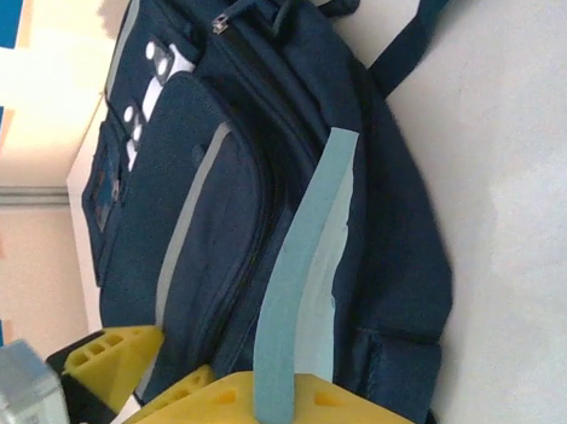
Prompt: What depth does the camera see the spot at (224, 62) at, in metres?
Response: 0.294 m

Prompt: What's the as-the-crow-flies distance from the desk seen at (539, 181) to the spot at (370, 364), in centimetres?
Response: 12.1 cm

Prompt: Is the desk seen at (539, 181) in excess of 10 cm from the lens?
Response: Yes

